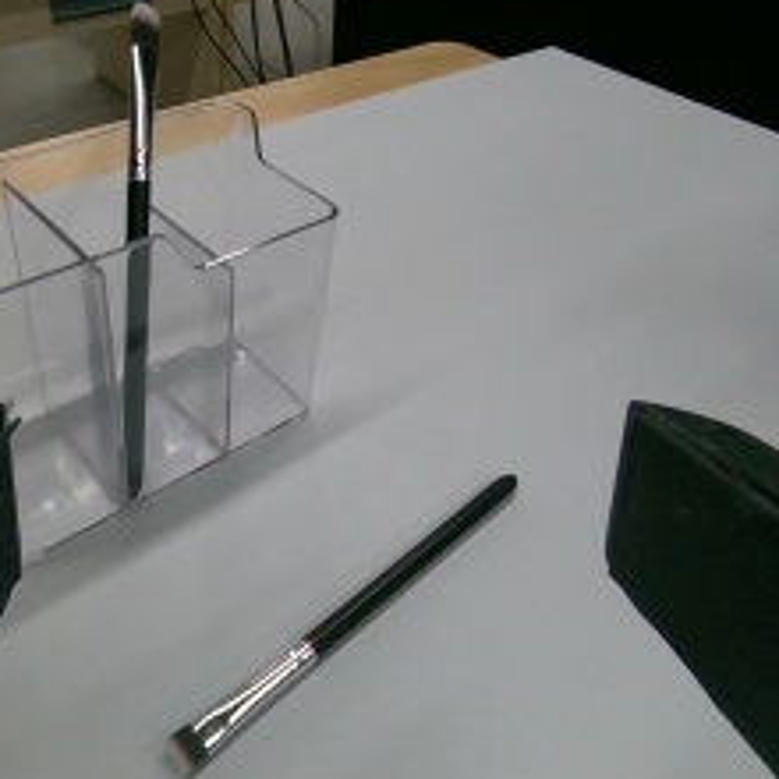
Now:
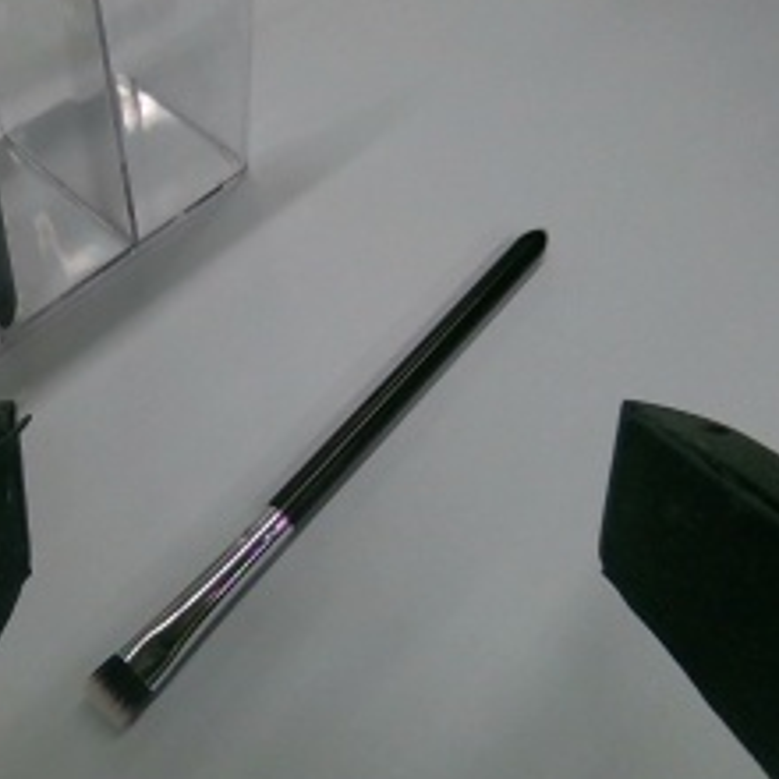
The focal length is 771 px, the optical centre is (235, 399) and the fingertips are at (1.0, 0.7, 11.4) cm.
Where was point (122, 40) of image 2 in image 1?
[238, 310]
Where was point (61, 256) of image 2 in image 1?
[173, 455]
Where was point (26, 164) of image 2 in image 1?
[159, 388]
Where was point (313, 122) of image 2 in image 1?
[359, 382]
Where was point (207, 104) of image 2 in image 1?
[285, 363]
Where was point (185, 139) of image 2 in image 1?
[267, 386]
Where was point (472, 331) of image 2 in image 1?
[458, 539]
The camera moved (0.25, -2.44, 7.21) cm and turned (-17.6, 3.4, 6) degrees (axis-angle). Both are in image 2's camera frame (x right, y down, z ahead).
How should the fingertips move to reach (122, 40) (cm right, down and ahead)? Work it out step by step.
Match in image 1: (238, 310)
Lens distortion: small
Without the rotation = (238, 310) rotated by (17.6, -3.4, -6) degrees = (167, 55)
Shift in x = 167 - 122 = 45 px
Pixels from centre = 167 - 235 = -68 px
Depth = (focal length · move right - pixels from centre · move ahead) / shift = (771 · 0.25 - (-68) · 7.21) / 45 = (192.75 - (-490.28)) / 45 = 683.03 / 45 = 15.2 cm
Right of the camera = (x - centre x) · depth / focal length = (122 - 235) · 15.2 / 771 = -2.2 cm
Down from the camera = (y - centre y) · depth / focal length = (40 - 399) · 15.2 / 771 = -7.1 cm
From the fingertips = (right, down, depth) - fingertips = (-2.2, -7.1, 15.2) - (1.0, 0.7, 11.4) = (-3.2, -7.8, 3.8) cm
Between the fingers? no
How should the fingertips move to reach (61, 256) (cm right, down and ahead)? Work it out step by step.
Match in image 1: (173, 455)
Lens distortion: small
Without the rotation = (173, 455) rotated by (17.6, -3.4, -6) degrees = (118, 224)
Shift in x = 118 - 61 = 57 px
Pixels from centre = 118 - 235 = -117 px
Depth = (focal length · move right - pixels from centre · move ahead) / shift = (771 · 0.25 - (-117) · 7.21) / 57 = (192.75 - (-843.57)) / 57 = 1036.32 / 57 = 18.2 cm
Right of the camera = (x - centre x) · depth / focal length = (61 - 235) · 18.2 / 771 = -4.1 cm
Down from the camera = (y - centre y) · depth / focal length = (256 - 399) · 18.2 / 771 = -3.4 cm
From the fingertips = (right, down, depth) - fingertips = (-4.1, -3.4, 18.2) - (1.0, 0.7, 11.4) = (-5.1, -4.1, 6.8) cm
Between the fingers? no
